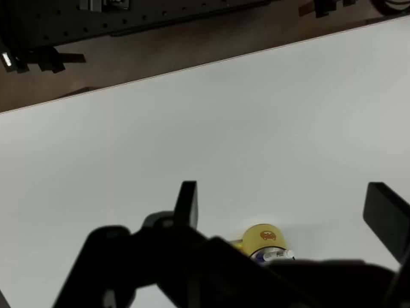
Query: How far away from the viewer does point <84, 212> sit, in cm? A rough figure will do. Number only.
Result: 62
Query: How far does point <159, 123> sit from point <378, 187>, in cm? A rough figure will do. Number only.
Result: 45
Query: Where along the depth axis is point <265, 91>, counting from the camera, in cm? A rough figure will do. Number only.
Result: 54
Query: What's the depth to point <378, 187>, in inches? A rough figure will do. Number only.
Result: 6
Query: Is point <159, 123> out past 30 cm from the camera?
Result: yes
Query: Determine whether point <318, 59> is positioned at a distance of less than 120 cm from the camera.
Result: yes
